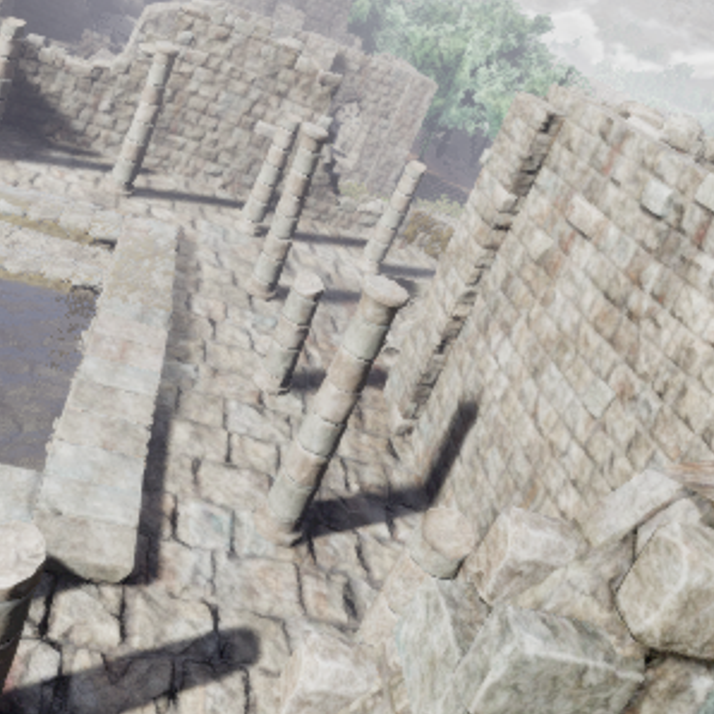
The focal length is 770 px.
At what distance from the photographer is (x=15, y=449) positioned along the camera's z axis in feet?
35.9

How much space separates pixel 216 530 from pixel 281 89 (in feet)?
45.1

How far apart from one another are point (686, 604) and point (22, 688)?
23.9 feet

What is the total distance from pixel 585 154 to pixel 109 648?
8.89 meters

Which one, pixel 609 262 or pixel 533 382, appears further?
pixel 533 382

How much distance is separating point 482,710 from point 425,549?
4.20 m

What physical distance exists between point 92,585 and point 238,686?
6.50 ft

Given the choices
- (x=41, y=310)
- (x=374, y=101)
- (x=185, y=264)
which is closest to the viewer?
(x=41, y=310)

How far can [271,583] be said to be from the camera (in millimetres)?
10688

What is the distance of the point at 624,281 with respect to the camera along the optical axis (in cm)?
1004

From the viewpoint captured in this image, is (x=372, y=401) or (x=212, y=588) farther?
(x=372, y=401)

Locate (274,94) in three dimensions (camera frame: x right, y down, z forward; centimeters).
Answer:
(-235, -747, 2066)

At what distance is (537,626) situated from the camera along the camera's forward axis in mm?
2933

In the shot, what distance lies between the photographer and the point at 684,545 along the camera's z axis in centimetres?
283

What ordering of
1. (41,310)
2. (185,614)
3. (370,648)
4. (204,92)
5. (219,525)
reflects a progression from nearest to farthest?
(370,648) → (185,614) → (219,525) → (41,310) → (204,92)

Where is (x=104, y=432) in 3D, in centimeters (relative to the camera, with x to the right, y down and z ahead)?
(-355, 96, 1106)

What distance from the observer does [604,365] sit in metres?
10.1

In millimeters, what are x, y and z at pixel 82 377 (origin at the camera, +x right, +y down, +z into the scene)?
(-4176, 227, 11809)

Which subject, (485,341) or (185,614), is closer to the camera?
(185,614)

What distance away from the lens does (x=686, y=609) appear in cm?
285

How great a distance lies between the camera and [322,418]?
1049 cm

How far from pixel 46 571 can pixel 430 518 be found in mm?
4678

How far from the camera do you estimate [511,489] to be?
451 inches
